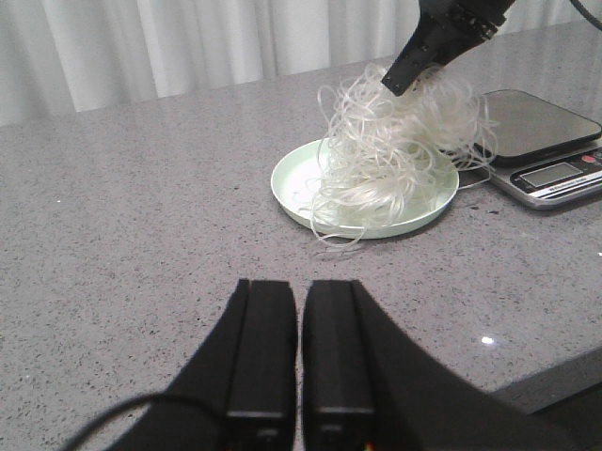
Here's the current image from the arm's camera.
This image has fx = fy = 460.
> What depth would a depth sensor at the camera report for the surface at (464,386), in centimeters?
7.1 cm
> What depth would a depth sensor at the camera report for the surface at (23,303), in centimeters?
37.0 cm
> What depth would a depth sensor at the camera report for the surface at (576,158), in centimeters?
45.3 cm
